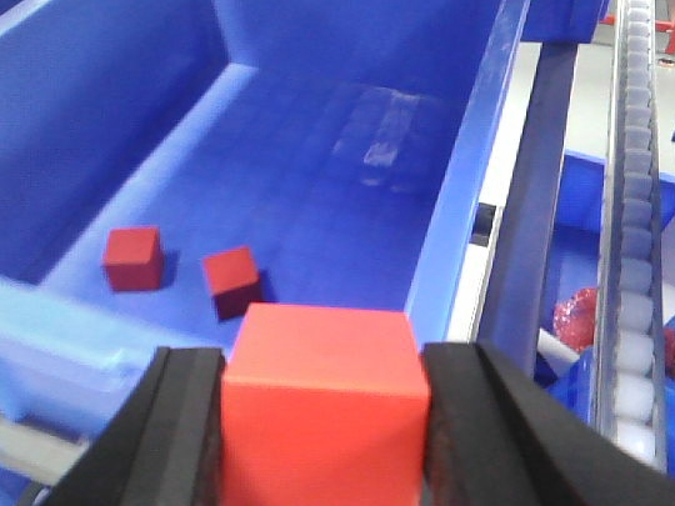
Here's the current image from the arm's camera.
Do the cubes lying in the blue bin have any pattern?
No, they look plain red with no clear pattern.

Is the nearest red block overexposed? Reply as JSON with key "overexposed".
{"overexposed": true}

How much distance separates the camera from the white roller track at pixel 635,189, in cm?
57.3

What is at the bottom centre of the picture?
A red block between dark gripper fingers

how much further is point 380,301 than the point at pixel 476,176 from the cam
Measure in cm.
15.9

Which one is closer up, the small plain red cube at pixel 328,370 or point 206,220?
small plain red cube at pixel 328,370

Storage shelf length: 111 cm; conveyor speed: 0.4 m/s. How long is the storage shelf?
The storage shelf is 111 cm long.

